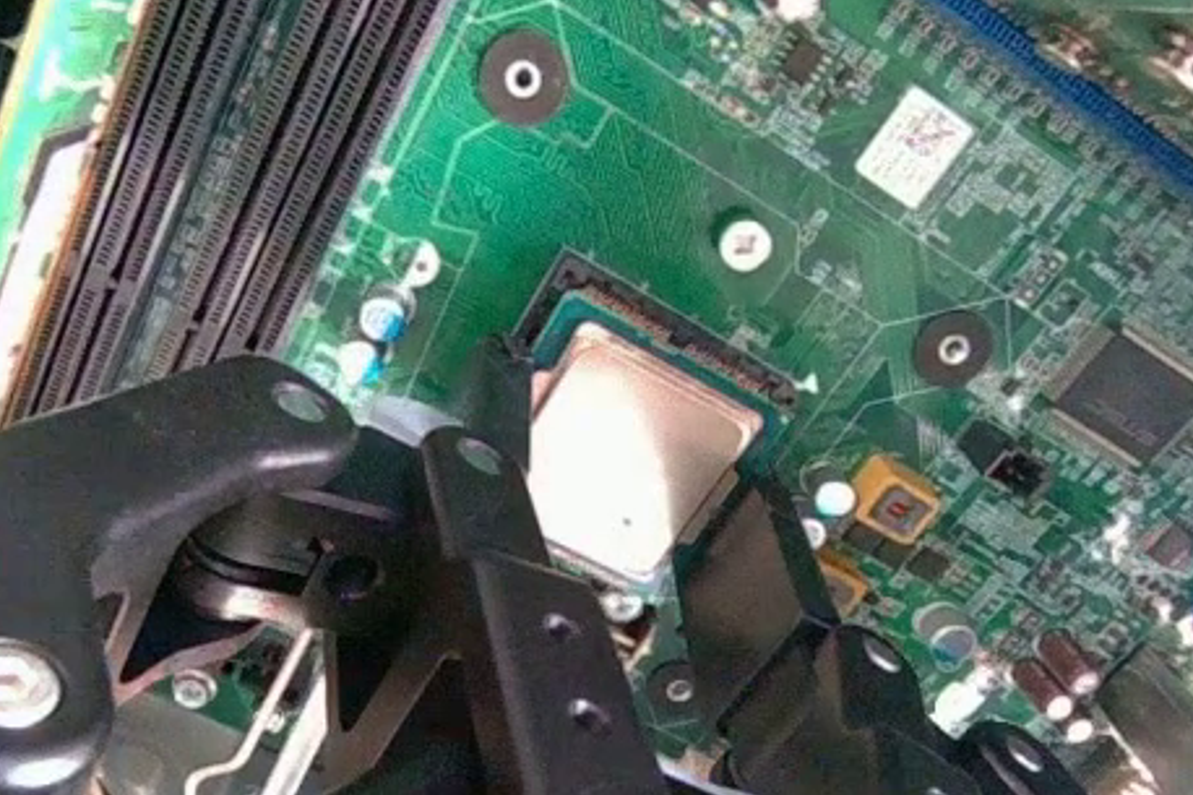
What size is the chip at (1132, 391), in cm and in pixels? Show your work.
Physical span: about 1.5 cm
Opposite edges: (1096, 441), (1160, 356)
Apparent span = sqrt((1160 - 1096)^2 + (441 - 356)^2) = 106 px
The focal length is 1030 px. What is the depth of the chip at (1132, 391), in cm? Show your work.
Distance = focal length * physical span / apparent span = 1030 * 1.5 / 106 = 14.6 cm
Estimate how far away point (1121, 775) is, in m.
0.191
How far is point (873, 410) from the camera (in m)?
0.162
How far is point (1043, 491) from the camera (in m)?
0.158
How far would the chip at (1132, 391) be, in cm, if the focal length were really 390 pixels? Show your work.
Distance = focal length * physical span / apparent span = 390 * 1.5 / 106 = 5.5 cm
